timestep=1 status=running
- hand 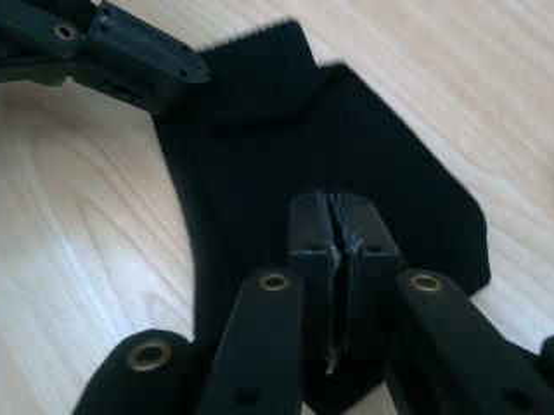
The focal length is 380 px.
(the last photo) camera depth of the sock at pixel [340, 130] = 14.1 centimeters
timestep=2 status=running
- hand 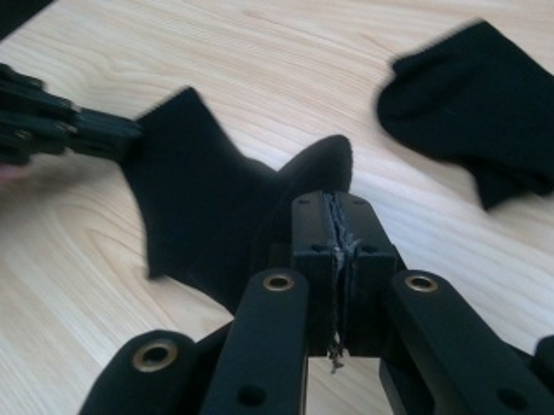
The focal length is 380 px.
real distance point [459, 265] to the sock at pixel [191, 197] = 15.2 centimeters
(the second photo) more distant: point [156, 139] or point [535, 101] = Point [156, 139]
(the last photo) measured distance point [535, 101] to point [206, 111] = 20.4 centimeters
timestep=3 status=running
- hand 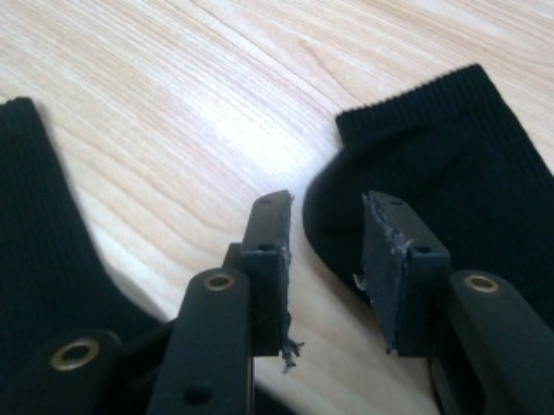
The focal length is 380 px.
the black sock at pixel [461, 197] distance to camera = 13.9 centimeters
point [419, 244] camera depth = 7.6 centimeters
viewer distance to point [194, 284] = 7.2 centimeters
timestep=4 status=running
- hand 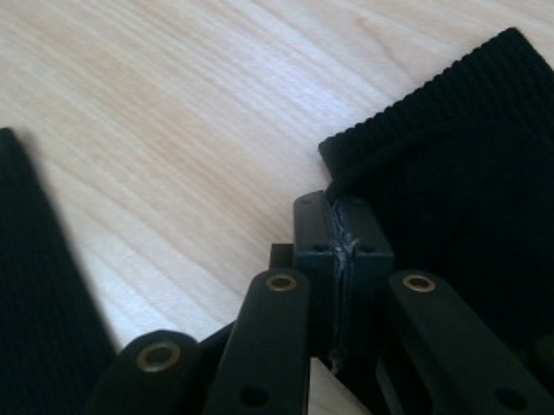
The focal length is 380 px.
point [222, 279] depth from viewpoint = 11.8 centimeters
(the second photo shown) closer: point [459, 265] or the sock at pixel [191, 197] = Point [459, 265]
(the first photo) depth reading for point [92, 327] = 13.2 centimeters
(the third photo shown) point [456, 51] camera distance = 17.6 centimeters
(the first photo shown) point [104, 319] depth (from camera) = 13.3 centimeters
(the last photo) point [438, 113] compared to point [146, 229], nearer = Point [438, 113]
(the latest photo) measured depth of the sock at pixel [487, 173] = 9.1 centimeters
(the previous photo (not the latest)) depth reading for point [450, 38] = 17.8 centimeters
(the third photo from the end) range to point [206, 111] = 27.0 centimeters
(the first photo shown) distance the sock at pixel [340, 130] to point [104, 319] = 10.8 centimeters
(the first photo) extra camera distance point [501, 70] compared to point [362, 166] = 2.9 centimeters
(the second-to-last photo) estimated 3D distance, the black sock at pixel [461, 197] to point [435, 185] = 1.0 centimeters
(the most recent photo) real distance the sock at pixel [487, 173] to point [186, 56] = 10.7 centimeters
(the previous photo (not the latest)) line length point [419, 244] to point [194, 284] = 4.5 centimeters
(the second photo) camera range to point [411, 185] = 20.0 centimeters
